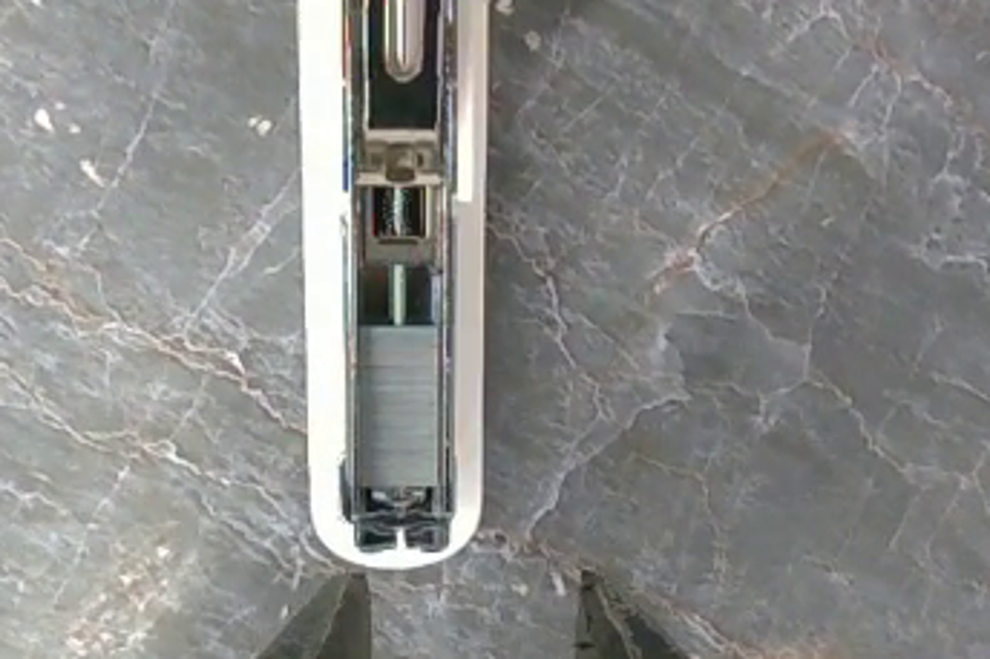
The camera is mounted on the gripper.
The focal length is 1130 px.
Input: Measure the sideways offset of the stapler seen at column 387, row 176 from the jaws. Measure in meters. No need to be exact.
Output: Left by 0.01 meters
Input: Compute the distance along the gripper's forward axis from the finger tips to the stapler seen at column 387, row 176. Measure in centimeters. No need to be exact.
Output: 5 centimeters
